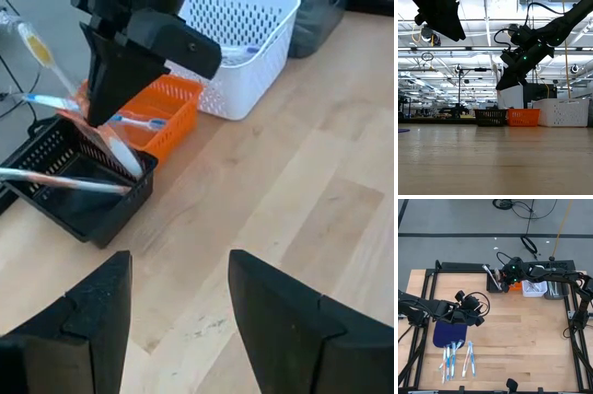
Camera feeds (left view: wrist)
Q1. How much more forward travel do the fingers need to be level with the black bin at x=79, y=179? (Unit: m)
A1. around 0.282 m

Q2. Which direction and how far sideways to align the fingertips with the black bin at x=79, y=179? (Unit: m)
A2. 0.084 m to the left

